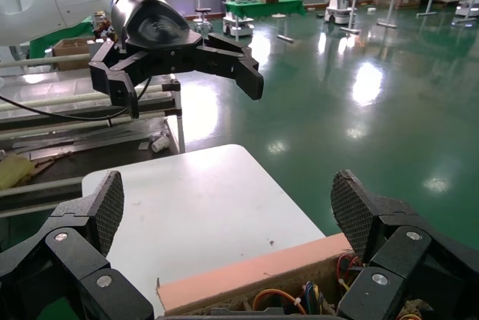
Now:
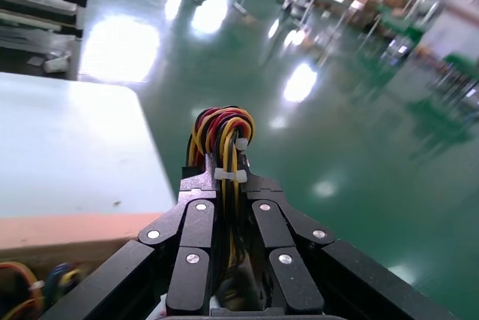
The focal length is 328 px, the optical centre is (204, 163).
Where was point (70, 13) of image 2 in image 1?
[168, 99]
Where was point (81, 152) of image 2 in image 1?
[223, 208]
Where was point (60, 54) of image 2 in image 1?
[159, 134]
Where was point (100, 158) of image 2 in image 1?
[240, 209]
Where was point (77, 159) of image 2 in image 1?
[223, 214]
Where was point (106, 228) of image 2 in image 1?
[317, 251]
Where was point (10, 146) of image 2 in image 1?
[171, 217]
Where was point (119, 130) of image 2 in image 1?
[243, 181]
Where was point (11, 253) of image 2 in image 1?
[269, 281]
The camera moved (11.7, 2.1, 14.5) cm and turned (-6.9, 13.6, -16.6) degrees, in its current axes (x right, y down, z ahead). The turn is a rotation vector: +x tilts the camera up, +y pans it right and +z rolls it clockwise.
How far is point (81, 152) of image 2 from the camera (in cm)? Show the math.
In image 1: (223, 208)
Lens distortion: small
Corrected for the turn = (223, 208) rotated by (6.9, -13.6, 16.6) degrees = (138, 161)
Shift in x = 138 − 81 = 57 px
Pixels from centre = 138 − 204 = -66 px
Depth = (focal length × move right − pixels from centre × move ahead) ÷ shift = (328 × 11.7 − (-66) × 14.5) ÷ 57 = (3837.6 − (-957)) ÷ 57 = 4794.6 ÷ 57 = 84.1 cm
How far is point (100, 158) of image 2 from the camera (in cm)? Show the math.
In image 1: (240, 209)
Lens distortion: small
Corrected for the turn = (240, 209) rotated by (6.9, -13.6, 16.6) degrees = (154, 167)
Shift in x = 154 − 100 = 54 px
Pixels from centre = 154 − 204 = -50 px
Depth = (focal length × move right − pixels from centre × move ahead) ÷ shift = (328 × 11.7 − (-50) × 14.5) ÷ 54 = (3837.6 − (-725)) ÷ 54 = 4562.6 ÷ 54 = 84.5 cm
